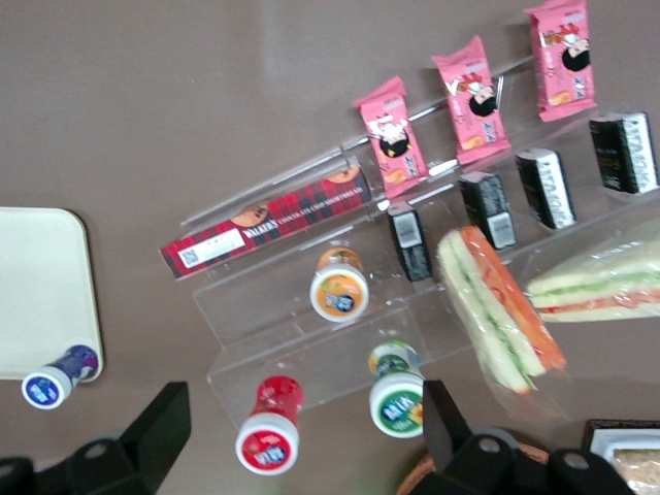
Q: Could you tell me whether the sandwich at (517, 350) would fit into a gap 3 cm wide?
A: no
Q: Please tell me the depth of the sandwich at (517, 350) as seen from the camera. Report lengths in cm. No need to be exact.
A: 31 cm
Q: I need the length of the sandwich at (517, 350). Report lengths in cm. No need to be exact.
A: 14 cm
